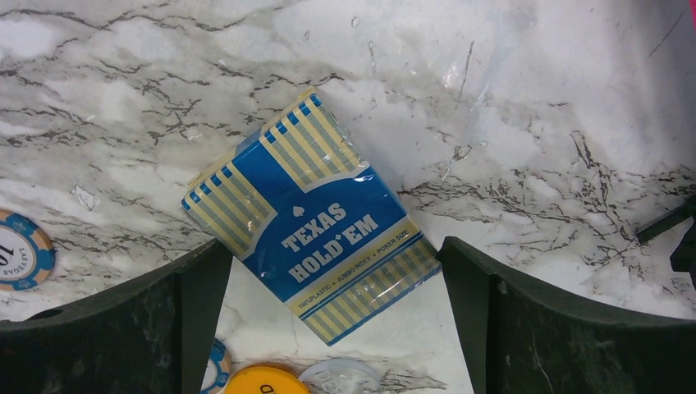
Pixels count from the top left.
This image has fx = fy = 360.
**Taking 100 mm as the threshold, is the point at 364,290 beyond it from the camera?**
Yep.

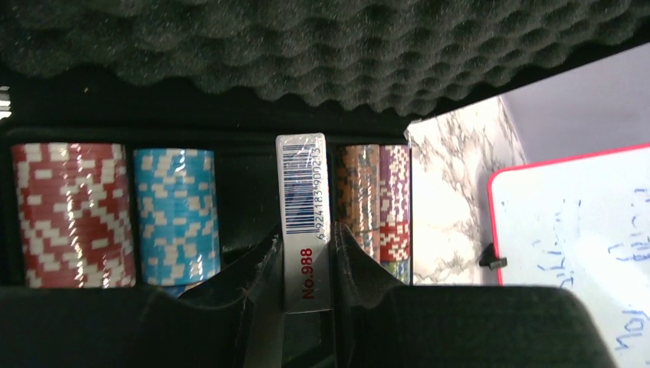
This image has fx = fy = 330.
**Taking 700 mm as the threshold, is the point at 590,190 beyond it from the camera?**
Nope.

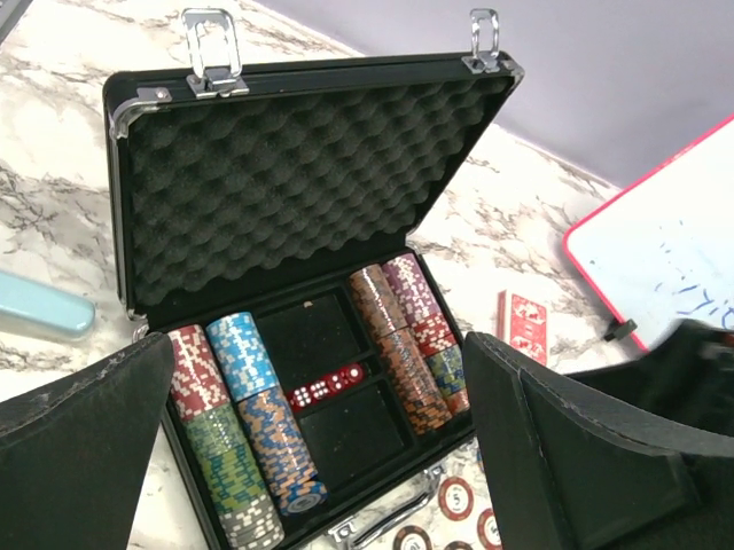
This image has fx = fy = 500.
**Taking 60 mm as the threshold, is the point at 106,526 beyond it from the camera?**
Yep.

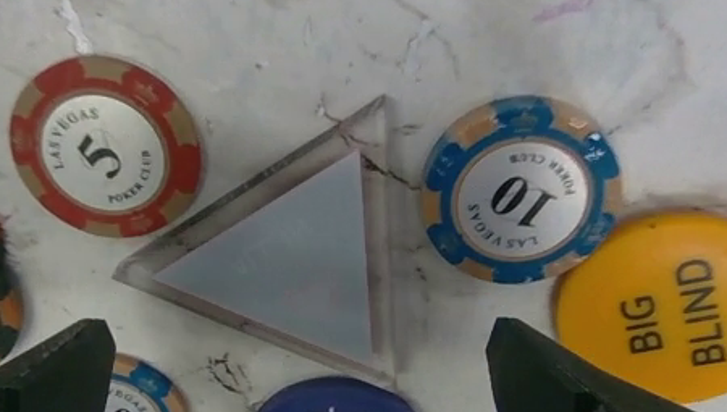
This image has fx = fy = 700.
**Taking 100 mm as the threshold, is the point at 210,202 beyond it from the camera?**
Yep.

